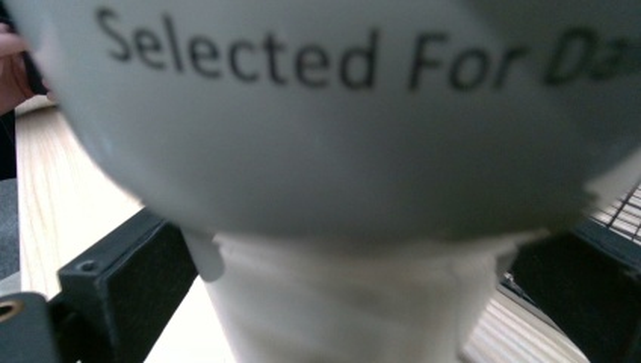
<question>The point at <593, 266> and the point at <49, 265>: which one is nearer to the camera? Reply in plain English.</question>
<answer>the point at <593, 266></answer>
<question>The point at <91, 241> further away than the point at <123, 245>?</question>
<answer>yes</answer>
<question>Work out how far the point at <38, 102> is from the camera's viewpoint. Reply in plain English.</question>
<answer>The point at <38, 102> sits about 41.8 cm away.</answer>
<question>Range to the point at <165, 347>? Reply in plain English.</question>
<answer>Estimated at 16.8 cm.</answer>
